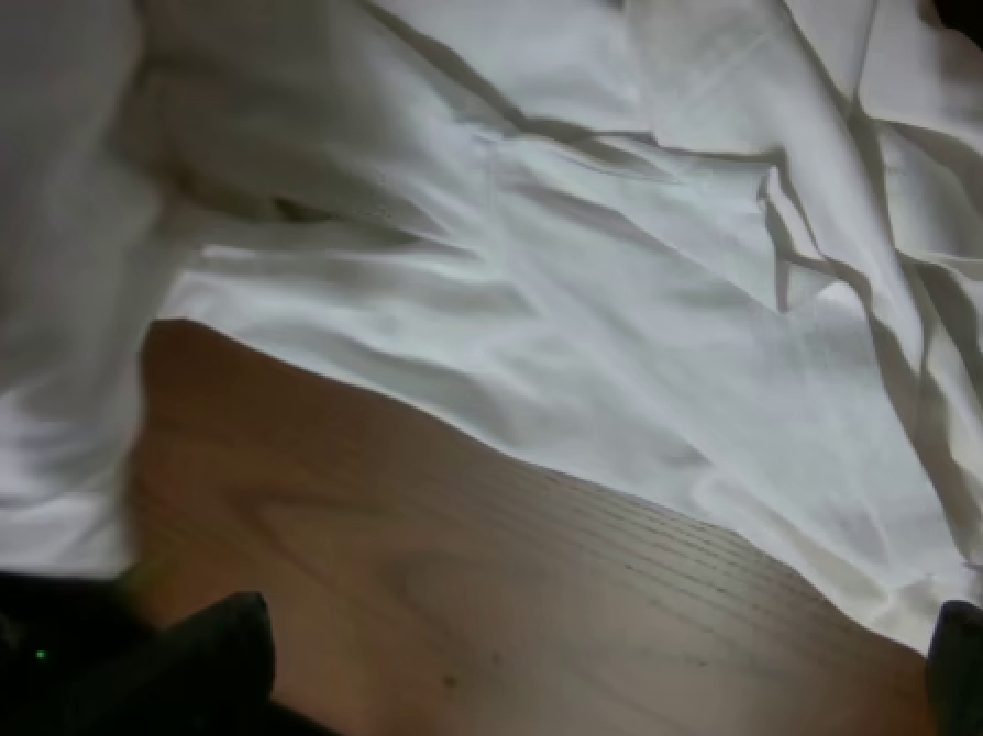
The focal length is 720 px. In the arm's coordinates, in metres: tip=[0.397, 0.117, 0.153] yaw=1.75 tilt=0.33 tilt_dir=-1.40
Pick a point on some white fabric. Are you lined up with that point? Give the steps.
White fabric: pixel (698, 240)
Going straight down, the gripper lands at: (751, 332)
Offset right in the picture ≈ -0.018 m
Offset up in the picture ≈ 0.026 m
Picture right, in the arm's axes = (cos(yaw), sin(yaw)) = (cos(1.75), sin(1.75)) = (-0.178, 0.984)
Picture up, in the arm's axes = (-sin(yaw), cos(yaw)) = (-0.984, -0.178)
Move = offset right × picture right + offset up × picture up = -0.018 × (-0.178, 0.984) + 0.026 × (-0.984, -0.178) = (-0.022, -0.022) m
Goal = tip + move = (0.397, 0.117) + (-0.022, -0.022) = (0.375, 0.095) m
Distance to move = √((-0.022)² + (-0.022)²) = 0.031 m
Lined up (within 0.02 m)? 0.031 ≥ 0.02, so no
